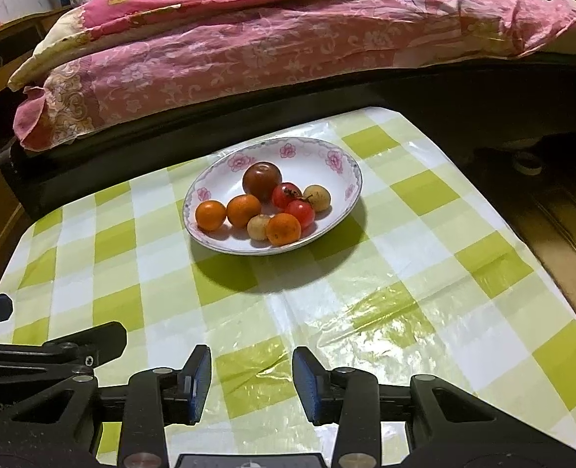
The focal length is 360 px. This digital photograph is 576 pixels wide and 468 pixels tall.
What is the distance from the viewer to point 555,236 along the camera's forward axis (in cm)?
63.4

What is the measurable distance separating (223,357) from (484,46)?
566mm

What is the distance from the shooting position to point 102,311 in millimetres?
323

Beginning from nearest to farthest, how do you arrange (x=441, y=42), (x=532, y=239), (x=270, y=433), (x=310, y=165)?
1. (x=270, y=433)
2. (x=310, y=165)
3. (x=441, y=42)
4. (x=532, y=239)

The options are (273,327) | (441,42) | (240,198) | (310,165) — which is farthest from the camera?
(441,42)

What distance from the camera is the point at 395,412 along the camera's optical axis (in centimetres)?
8.7

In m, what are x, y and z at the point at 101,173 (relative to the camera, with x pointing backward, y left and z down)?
(-0.471, 0.263, -0.091)

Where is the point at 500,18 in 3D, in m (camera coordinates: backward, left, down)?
(-0.437, -0.345, -0.348)

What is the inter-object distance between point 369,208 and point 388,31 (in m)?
0.272

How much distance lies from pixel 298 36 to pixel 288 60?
36 mm

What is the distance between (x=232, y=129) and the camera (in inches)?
18.86

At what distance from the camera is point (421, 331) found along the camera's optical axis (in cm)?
25.9

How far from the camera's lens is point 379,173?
0.399 metres

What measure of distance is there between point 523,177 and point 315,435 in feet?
2.791

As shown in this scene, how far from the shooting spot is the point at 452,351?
241 mm

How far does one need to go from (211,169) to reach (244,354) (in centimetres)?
22.4

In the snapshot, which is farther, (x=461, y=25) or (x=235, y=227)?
(x=461, y=25)

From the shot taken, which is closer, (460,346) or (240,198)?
(460,346)

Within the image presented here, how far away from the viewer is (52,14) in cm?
109.3

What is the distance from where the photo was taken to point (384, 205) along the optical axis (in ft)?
1.192

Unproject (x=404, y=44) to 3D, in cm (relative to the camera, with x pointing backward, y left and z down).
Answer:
(-45.0, -16.8, -26.8)

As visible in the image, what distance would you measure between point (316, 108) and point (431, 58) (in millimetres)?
193

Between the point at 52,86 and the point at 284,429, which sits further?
the point at 52,86
